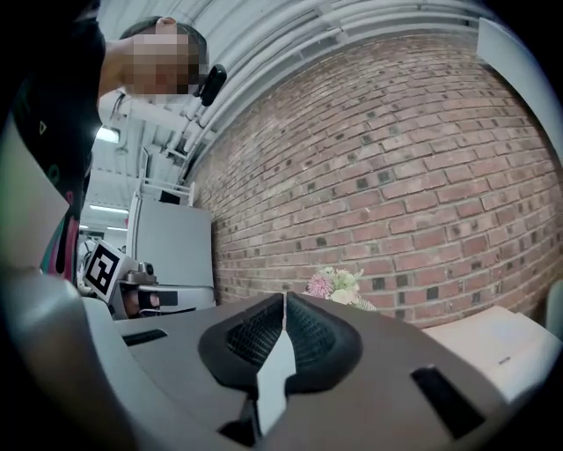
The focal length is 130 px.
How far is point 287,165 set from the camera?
2.162 ft

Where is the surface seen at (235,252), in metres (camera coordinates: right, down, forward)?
(-0.323, 0.173, 0.851)

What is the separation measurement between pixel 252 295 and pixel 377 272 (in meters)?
0.65

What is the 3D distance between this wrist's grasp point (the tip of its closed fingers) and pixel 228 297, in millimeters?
979

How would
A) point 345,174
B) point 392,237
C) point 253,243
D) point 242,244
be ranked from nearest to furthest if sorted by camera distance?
point 392,237 < point 345,174 < point 253,243 < point 242,244

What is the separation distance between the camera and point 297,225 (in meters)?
0.58

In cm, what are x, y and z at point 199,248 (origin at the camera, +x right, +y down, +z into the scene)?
(-60.6, 16.0, 85.6)

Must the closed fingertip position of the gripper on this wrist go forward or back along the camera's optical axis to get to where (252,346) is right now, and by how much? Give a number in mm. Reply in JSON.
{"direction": "back", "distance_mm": 39}

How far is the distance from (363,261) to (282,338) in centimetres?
48.0

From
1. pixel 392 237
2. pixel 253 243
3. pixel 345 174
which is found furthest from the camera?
pixel 253 243

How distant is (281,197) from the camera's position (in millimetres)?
659

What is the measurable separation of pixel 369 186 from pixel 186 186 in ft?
8.37

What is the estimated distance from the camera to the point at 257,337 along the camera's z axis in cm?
7.2

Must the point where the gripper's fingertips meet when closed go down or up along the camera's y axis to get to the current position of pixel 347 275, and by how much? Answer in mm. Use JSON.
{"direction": "down", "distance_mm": 76}

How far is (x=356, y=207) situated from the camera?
444 millimetres

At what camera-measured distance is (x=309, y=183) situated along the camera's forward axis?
0.57 meters

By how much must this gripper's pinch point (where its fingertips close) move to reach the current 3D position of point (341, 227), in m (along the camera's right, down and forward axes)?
(0.224, -0.049, 0.365)

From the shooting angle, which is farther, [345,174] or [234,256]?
[234,256]

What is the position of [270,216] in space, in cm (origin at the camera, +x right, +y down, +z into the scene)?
(-6.8, -5.4, 68.9)

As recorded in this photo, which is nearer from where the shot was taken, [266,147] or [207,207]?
[266,147]

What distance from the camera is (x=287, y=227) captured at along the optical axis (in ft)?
2.03

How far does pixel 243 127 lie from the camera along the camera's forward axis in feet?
3.34

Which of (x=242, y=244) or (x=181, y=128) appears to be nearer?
(x=242, y=244)

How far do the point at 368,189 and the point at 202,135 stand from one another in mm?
1723

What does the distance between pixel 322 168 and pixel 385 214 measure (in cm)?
31.5

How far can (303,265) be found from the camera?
54.7 centimetres

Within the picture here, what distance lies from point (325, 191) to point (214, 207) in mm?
1004
